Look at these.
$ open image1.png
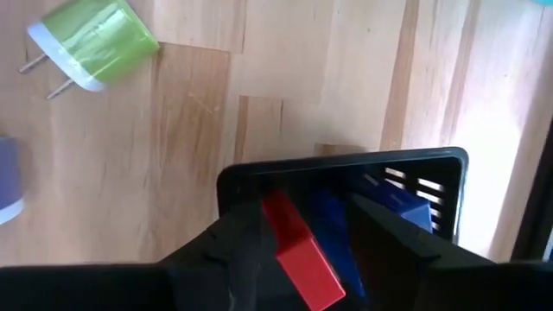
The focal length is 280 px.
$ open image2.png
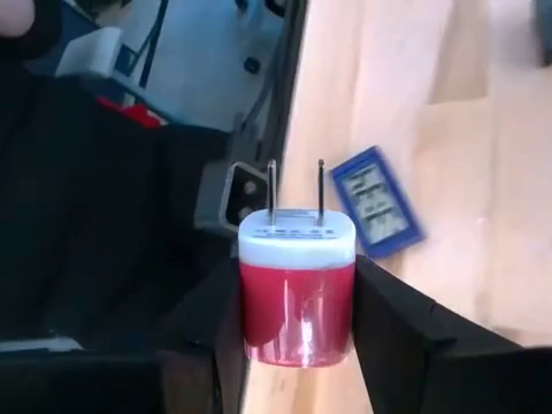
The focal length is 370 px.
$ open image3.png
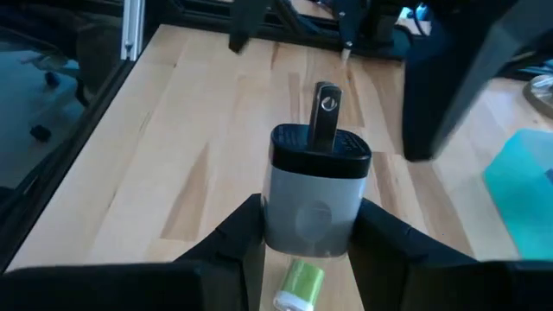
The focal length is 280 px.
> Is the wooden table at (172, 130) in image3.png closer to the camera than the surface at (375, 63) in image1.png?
No
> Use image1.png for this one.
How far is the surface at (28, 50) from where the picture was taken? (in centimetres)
12.4 cm
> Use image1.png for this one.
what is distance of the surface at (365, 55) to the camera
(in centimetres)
16.3 cm
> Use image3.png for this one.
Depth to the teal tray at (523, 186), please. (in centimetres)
29.0 cm
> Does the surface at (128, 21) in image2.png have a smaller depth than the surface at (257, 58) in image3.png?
No
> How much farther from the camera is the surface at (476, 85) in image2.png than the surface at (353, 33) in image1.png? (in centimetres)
6.5 cm
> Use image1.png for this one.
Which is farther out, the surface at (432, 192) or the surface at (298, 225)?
The surface at (432, 192)
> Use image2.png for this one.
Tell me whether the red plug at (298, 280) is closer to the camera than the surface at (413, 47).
Yes
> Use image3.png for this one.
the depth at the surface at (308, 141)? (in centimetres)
8.0 cm
